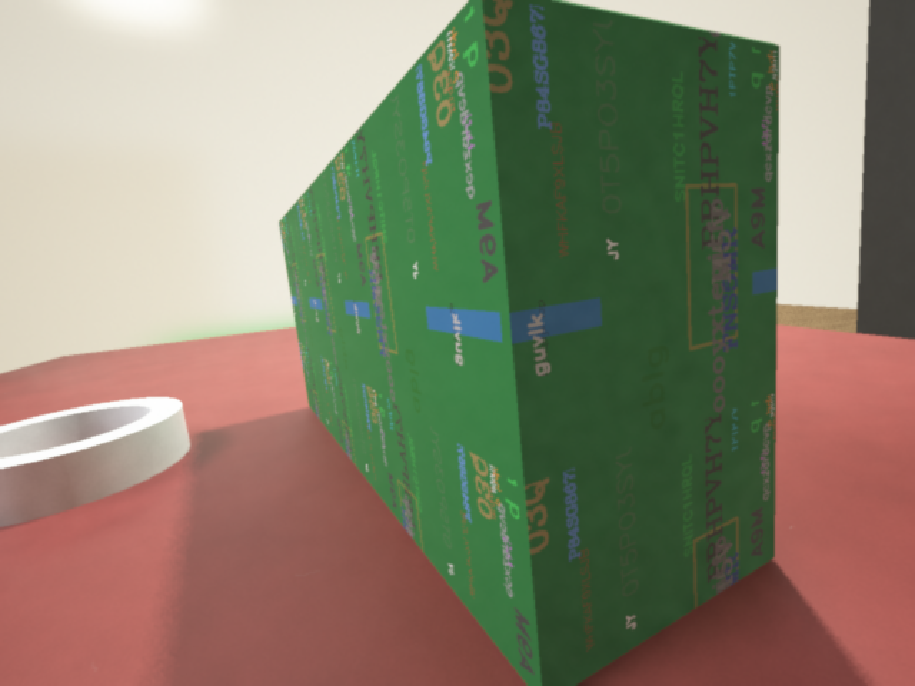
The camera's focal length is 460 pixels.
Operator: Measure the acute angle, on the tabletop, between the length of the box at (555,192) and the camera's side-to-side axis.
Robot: About 63°.
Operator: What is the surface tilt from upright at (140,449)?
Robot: About 0°.
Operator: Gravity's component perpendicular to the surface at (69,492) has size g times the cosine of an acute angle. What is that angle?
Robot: About 90°.
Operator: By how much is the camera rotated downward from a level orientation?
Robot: About 10°.
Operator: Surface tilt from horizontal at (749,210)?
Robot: About 90°.
